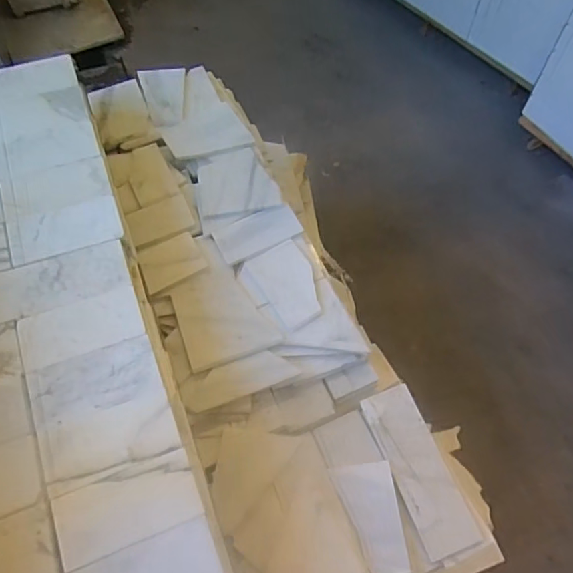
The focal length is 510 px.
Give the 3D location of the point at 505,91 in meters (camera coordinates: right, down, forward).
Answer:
(0.791, -0.702, 1.839)

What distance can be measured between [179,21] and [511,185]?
4.607 feet

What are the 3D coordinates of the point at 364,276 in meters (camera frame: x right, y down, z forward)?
(0.234, -0.029, 1.521)

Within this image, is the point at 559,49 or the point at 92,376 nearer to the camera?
the point at 92,376

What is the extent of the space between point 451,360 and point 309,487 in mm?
804

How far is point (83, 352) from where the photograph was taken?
0.632 m

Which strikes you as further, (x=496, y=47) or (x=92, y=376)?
(x=496, y=47)

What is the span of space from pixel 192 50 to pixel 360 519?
1.849m

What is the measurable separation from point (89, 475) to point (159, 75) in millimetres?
776

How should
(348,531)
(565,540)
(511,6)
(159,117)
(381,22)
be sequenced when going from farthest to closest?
(381,22)
(511,6)
(565,540)
(159,117)
(348,531)

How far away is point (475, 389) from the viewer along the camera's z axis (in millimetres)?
1329

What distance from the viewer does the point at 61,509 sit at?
0.551 m

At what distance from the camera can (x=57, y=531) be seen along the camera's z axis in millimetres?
541

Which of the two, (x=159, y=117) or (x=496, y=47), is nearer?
(x=159, y=117)

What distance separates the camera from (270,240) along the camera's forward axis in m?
0.851

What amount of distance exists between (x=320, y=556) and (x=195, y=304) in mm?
400

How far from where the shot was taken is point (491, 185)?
1596 mm

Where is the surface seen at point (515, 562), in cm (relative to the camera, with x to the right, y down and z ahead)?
(52.4, 63.1, 116.6)

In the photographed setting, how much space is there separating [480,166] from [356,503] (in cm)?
129.9

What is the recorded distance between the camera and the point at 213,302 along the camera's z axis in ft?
2.658

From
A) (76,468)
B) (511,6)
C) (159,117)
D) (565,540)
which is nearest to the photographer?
(76,468)

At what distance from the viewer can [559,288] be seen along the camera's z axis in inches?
57.60

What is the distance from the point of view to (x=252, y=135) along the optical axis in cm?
94.5
